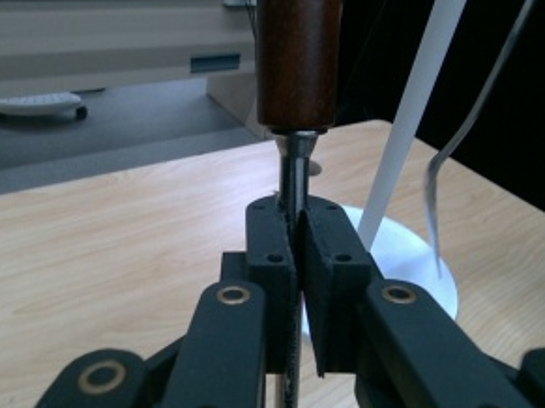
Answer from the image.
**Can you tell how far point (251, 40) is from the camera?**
about 158.3cm

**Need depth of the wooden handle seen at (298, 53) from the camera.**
about 8.9cm

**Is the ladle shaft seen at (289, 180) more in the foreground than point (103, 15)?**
yes

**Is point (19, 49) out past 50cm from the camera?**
yes

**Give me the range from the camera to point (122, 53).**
about 134.5cm

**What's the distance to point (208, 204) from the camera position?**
about 49.4cm

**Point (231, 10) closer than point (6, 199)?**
no

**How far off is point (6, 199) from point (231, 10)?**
about 124.0cm

